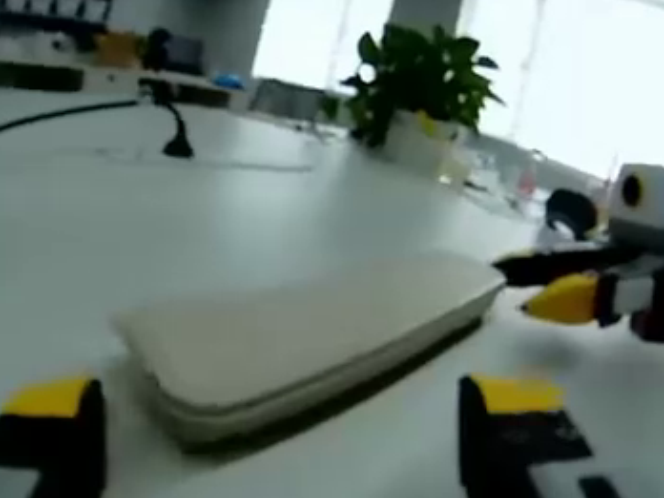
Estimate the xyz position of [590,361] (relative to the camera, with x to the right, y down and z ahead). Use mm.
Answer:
(186, 84, 235)

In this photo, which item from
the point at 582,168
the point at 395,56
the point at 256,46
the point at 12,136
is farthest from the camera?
the point at 256,46

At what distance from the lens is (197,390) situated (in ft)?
0.342

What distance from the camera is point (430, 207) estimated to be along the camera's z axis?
56.3cm

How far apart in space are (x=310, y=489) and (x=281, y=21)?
4.258 m

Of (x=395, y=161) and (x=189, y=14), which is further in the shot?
(x=189, y=14)

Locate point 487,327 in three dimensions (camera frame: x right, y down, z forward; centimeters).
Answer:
(10.4, 5.3, 25.1)

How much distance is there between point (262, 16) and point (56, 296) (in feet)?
14.763

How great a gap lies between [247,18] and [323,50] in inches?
54.94

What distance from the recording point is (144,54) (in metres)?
2.568

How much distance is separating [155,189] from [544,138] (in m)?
2.437

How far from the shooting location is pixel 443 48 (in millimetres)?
856

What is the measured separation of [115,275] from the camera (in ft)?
0.594

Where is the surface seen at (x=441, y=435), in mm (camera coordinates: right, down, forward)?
(46, 76, 147)

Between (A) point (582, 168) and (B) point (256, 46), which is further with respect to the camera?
(B) point (256, 46)

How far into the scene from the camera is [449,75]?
0.864 meters

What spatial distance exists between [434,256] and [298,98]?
277.7 cm

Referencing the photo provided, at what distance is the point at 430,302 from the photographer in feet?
0.645

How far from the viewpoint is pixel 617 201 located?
0.860 ft

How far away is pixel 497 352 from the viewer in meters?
0.222

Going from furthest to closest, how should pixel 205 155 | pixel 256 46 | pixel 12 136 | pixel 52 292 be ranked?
1. pixel 256 46
2. pixel 205 155
3. pixel 12 136
4. pixel 52 292

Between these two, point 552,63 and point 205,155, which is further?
point 552,63

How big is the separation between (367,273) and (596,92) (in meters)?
2.466
